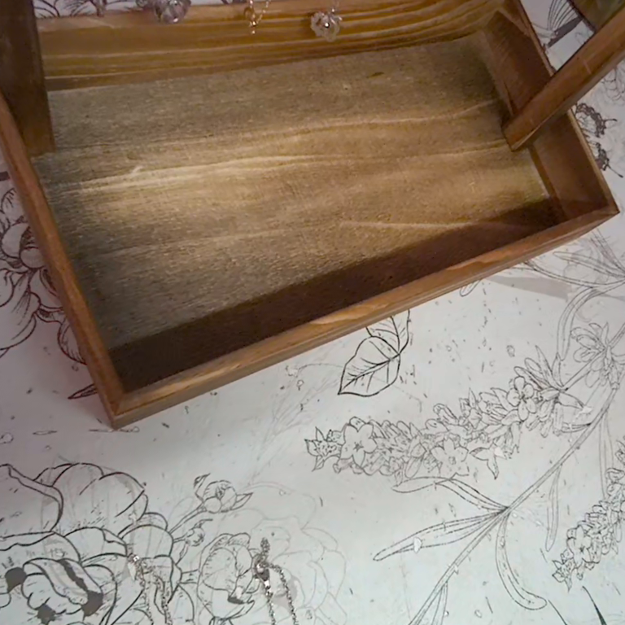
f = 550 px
**Question:** So how far away from us is the tray in this picture (cm)? Format: JSON
**Answer:** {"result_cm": 28.3}

**Question:** For a two-finger grasp, how wide is the tray (cm)? Format: JSON
**Answer:** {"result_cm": 15.0}

